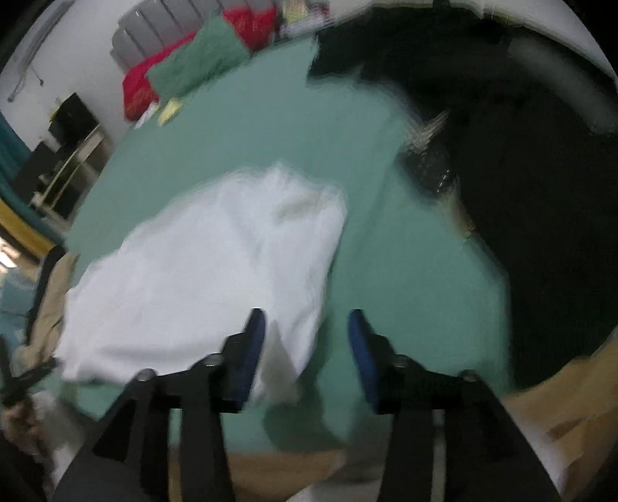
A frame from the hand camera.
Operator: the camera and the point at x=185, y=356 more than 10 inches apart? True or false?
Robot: False.
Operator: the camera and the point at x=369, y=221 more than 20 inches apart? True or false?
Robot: False.
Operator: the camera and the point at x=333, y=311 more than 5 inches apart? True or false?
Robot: True.
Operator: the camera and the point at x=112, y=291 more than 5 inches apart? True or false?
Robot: True.
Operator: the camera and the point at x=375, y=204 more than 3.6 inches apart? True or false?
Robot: True.
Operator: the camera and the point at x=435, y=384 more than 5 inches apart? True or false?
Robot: False.
